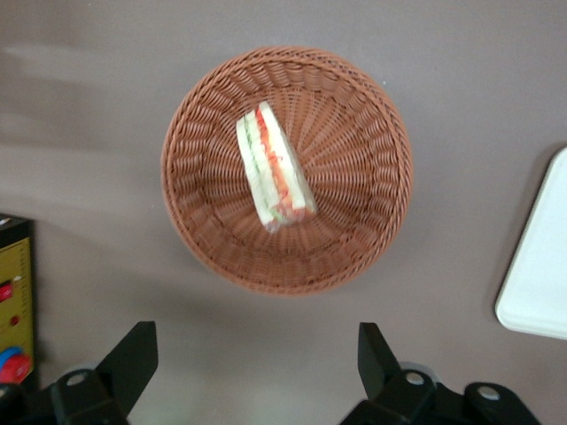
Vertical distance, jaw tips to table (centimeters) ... 30.8
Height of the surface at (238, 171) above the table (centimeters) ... 1.8
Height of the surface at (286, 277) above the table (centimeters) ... 4.2
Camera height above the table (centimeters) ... 45.0
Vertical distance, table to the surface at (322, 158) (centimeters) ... 2.2
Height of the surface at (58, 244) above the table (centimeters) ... 0.0
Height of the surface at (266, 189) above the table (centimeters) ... 11.6
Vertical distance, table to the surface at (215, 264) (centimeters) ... 5.5
